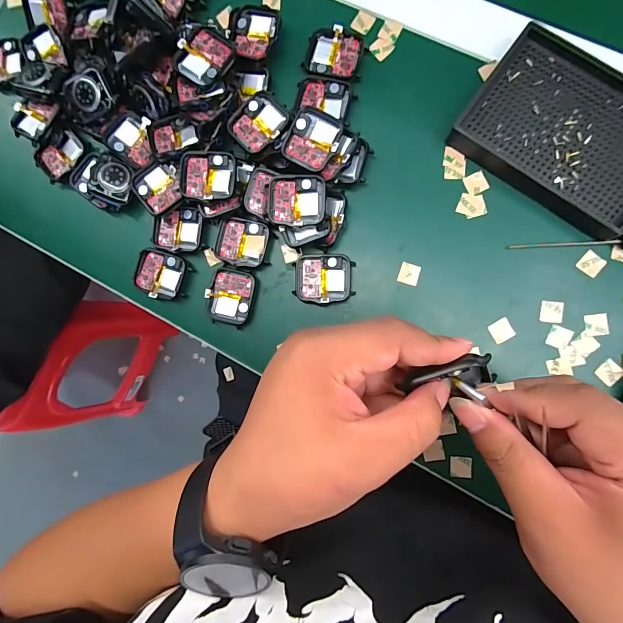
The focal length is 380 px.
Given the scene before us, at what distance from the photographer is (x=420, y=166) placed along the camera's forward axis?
29.5cm

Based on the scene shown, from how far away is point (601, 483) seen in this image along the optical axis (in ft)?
0.531

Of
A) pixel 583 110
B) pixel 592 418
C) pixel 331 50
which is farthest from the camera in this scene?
pixel 331 50

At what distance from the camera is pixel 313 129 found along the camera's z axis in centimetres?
28.3

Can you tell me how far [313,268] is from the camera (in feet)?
0.980

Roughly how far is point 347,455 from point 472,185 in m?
0.229

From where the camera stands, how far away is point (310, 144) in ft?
0.927

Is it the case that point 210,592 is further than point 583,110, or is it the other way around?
point 583,110

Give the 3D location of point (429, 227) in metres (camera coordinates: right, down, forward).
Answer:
(0.092, -0.066, 0.294)

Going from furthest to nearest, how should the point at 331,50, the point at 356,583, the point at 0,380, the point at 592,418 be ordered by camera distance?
the point at 0,380
the point at 331,50
the point at 356,583
the point at 592,418

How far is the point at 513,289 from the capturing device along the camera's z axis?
0.285 meters

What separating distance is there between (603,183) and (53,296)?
0.609 meters

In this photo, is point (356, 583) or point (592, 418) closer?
point (592, 418)

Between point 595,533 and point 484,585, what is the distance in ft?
0.307

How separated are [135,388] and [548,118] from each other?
39.64 inches

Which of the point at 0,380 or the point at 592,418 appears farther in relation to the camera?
the point at 0,380

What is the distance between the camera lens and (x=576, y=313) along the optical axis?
0.279m

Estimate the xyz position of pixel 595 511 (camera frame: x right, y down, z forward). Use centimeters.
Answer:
(12.1, 8.5, 16.1)

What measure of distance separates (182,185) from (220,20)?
15.1cm

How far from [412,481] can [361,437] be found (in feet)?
0.586

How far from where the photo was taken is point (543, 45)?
27.1cm

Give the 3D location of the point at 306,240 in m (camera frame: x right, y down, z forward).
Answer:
(-0.004, -0.055, 0.291)

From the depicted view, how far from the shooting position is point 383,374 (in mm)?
216
